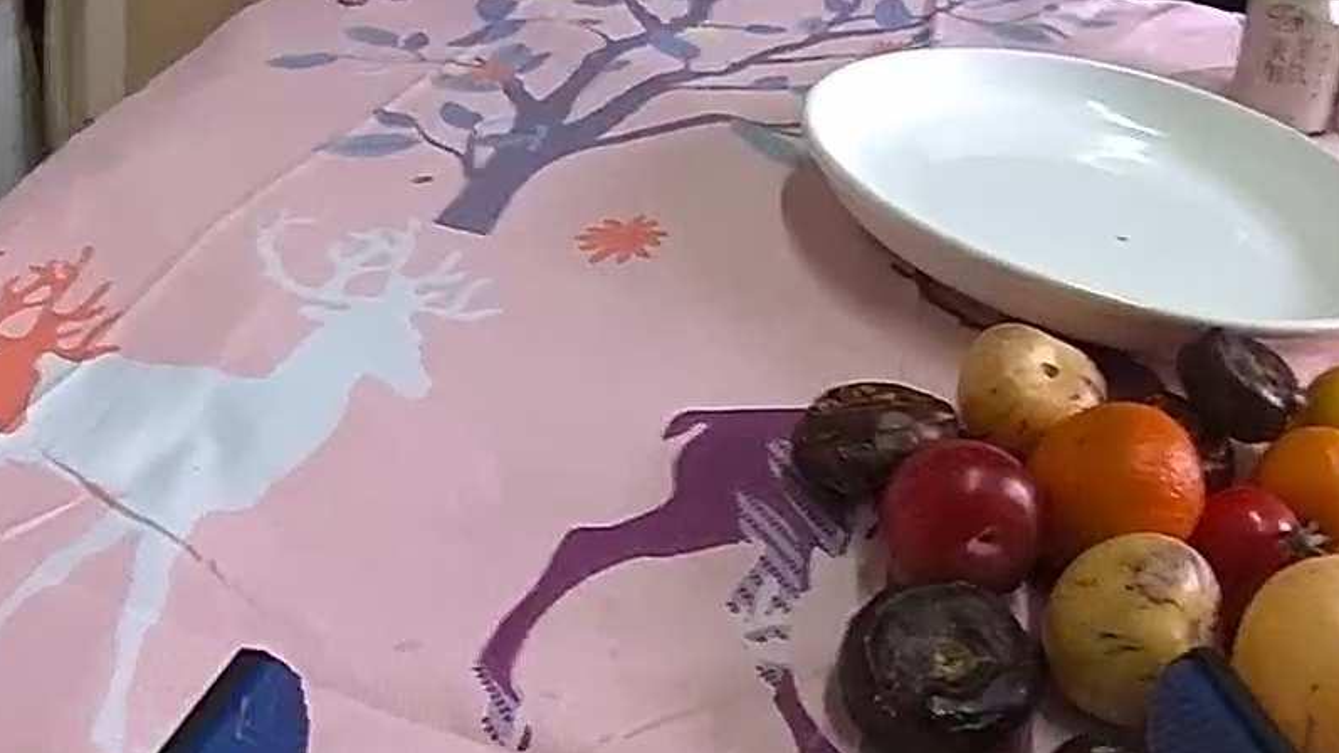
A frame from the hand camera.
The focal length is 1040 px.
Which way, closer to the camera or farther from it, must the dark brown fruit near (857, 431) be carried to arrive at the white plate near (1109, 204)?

farther

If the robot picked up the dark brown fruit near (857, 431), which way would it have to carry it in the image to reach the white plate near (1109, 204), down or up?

up

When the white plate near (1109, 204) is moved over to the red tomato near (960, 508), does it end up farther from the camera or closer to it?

closer

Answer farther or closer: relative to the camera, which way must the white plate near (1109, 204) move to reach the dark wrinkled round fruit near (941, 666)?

closer

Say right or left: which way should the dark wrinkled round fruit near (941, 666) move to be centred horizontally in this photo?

left

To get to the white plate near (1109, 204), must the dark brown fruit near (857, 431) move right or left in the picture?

right

